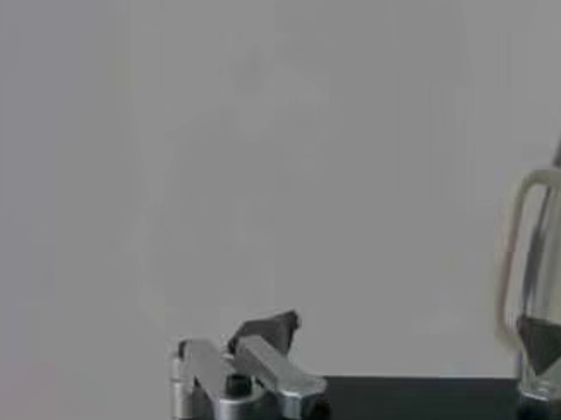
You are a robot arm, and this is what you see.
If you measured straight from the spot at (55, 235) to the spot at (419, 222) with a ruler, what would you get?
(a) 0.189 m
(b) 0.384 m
(b) 0.384 m
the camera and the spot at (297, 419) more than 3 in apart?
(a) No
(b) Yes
(b) Yes
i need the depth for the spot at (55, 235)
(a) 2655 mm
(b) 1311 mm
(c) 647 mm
(c) 647 mm
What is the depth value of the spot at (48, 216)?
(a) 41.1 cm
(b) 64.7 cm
(b) 64.7 cm
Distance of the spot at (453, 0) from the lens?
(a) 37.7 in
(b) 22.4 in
(b) 22.4 in
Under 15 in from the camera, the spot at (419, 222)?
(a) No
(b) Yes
(a) No
